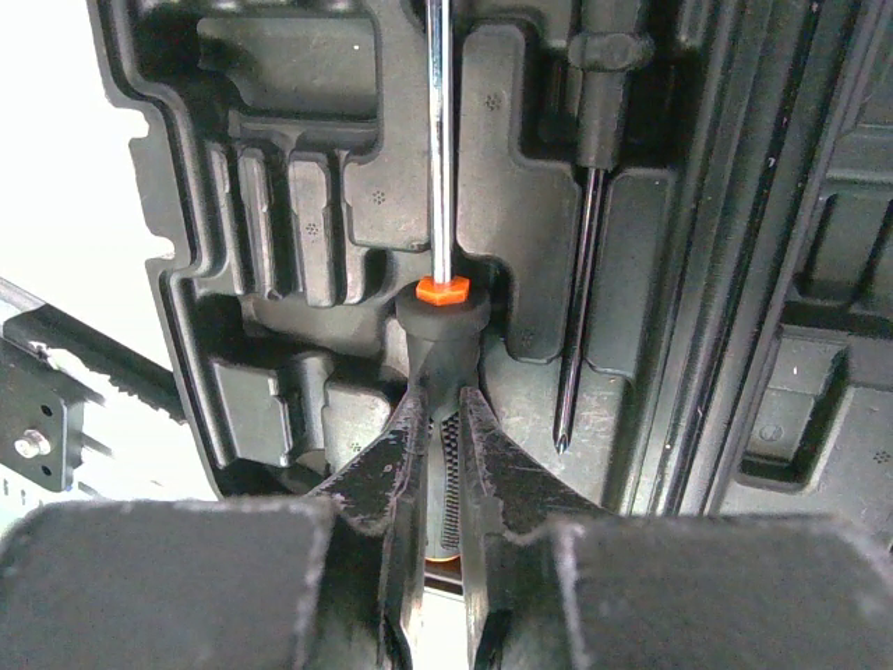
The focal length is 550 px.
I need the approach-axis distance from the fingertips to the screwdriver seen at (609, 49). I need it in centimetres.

2.8 centimetres

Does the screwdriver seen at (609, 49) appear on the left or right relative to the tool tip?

Right

